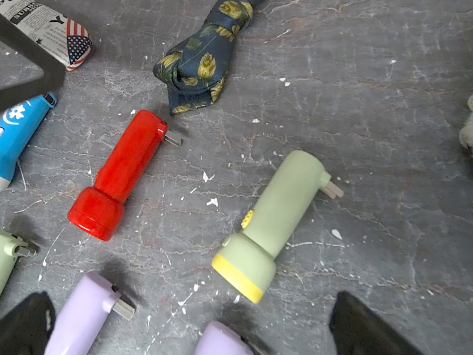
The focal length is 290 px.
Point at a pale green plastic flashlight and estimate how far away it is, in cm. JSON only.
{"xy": [243, 261], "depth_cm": 22.0}
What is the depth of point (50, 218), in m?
0.305
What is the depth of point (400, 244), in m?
0.242
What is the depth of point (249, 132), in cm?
29.8
